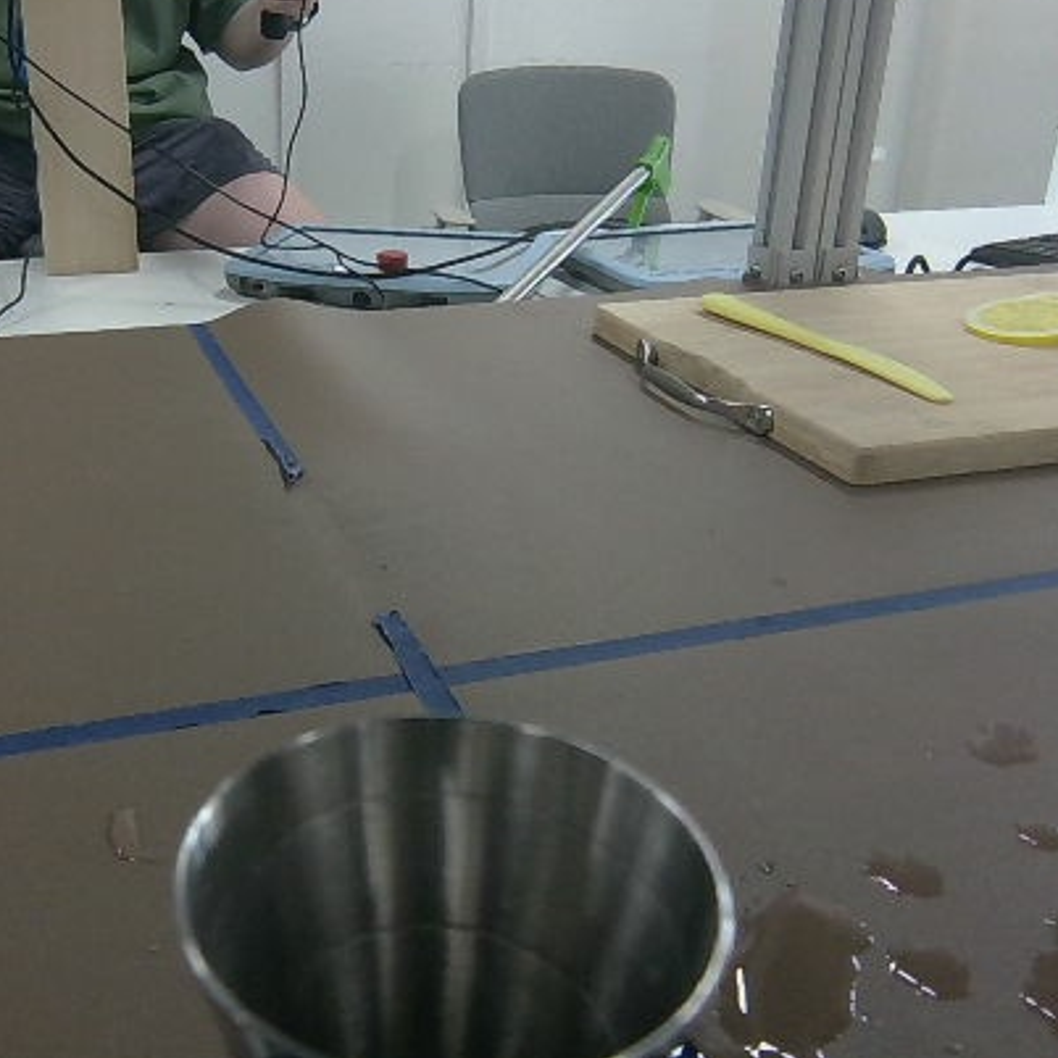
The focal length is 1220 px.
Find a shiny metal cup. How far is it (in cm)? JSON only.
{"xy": [432, 906], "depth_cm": 17.1}
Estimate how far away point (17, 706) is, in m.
0.34
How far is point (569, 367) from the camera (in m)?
0.63
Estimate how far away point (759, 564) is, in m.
0.42
